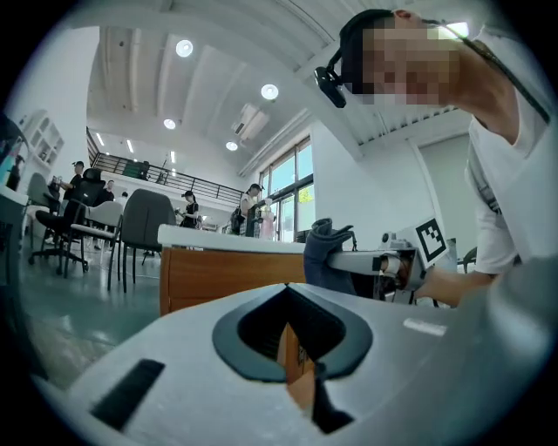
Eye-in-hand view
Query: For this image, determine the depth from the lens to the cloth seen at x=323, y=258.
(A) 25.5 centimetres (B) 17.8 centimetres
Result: (B)
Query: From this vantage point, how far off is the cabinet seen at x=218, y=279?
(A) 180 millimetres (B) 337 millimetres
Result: (A)
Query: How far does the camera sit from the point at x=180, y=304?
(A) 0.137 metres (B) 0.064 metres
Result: (A)
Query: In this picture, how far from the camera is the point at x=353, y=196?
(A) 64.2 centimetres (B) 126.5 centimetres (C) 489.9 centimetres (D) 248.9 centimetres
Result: (D)
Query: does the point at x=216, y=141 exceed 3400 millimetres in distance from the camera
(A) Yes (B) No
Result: (A)
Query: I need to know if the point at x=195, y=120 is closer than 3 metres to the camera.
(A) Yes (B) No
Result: (B)
